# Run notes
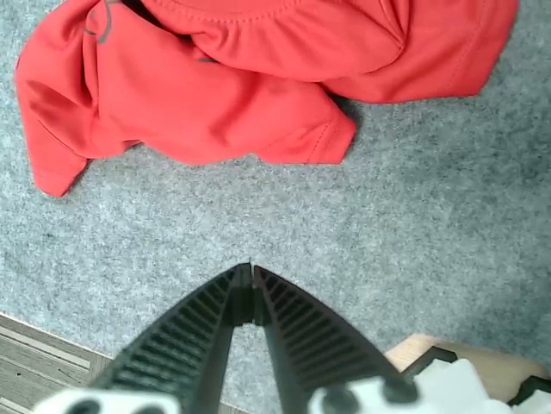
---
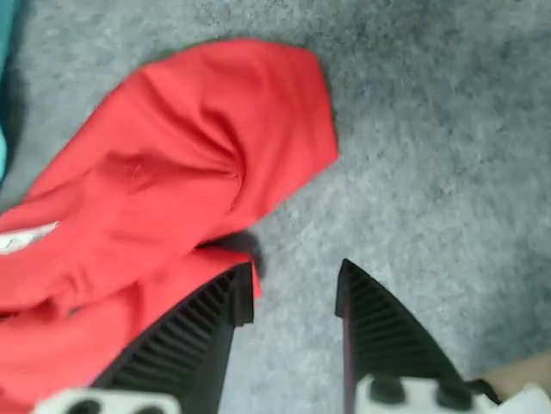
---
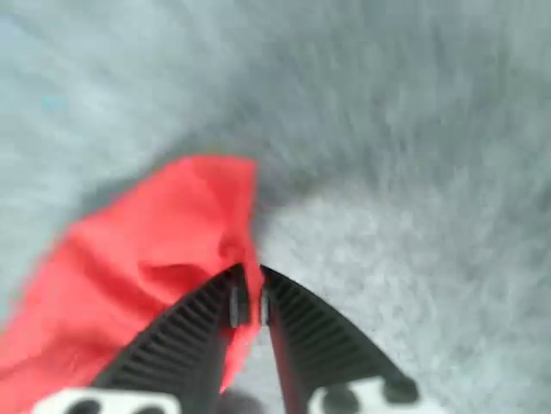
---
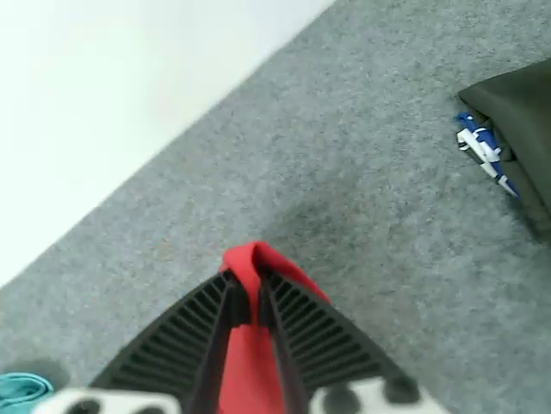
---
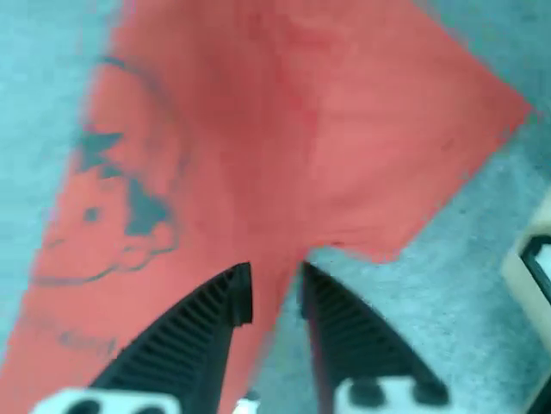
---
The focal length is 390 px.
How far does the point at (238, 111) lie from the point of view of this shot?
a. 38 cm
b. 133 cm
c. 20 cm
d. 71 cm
c.

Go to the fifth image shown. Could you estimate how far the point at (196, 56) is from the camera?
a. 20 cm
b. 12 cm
a.

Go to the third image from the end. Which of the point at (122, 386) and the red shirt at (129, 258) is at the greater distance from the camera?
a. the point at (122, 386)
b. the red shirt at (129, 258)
b.

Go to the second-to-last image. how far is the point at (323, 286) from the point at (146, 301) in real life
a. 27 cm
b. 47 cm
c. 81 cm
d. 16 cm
d.

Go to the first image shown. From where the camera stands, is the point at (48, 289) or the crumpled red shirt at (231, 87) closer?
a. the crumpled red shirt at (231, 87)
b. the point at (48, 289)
a.

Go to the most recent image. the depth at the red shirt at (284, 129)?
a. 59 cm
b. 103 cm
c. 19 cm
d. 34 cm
c.

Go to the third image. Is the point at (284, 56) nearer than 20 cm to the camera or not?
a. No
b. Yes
b.

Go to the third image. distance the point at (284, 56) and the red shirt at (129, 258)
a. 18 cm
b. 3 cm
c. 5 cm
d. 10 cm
d.

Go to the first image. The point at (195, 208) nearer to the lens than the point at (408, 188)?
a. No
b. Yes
a.

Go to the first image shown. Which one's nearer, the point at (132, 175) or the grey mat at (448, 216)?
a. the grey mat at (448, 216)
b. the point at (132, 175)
a.

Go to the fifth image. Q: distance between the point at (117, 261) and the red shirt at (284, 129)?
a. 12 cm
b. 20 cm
a.

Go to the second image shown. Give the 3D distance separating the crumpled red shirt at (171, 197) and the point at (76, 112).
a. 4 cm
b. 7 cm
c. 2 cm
b.

